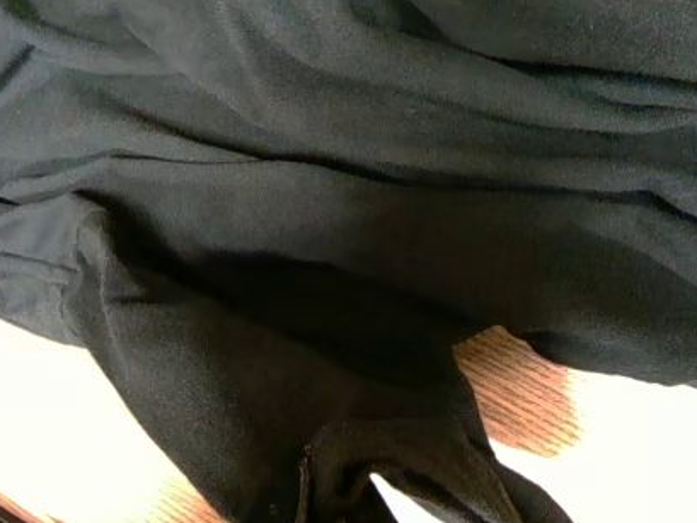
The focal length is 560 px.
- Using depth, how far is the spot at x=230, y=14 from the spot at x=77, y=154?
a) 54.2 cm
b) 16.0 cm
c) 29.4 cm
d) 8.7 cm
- d
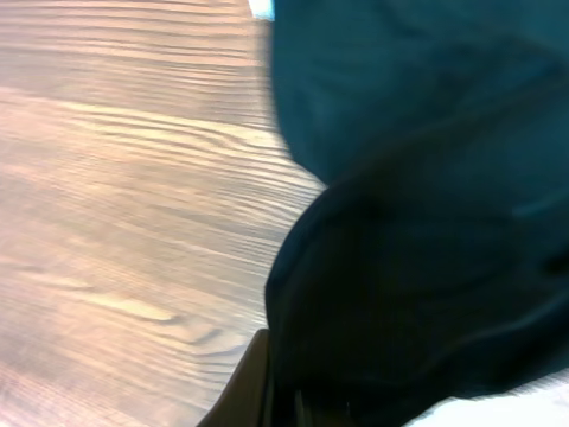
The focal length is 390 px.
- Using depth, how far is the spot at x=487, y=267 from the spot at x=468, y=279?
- 1.3 cm
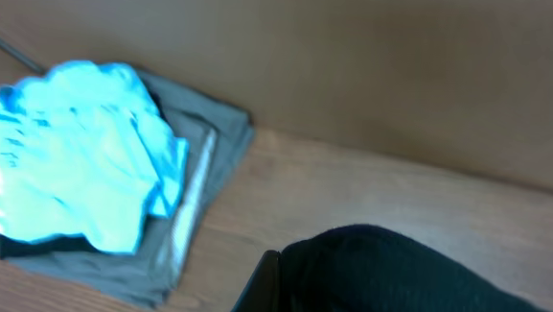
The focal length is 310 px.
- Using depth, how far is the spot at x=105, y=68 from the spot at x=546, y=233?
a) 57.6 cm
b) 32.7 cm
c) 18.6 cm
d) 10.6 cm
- a
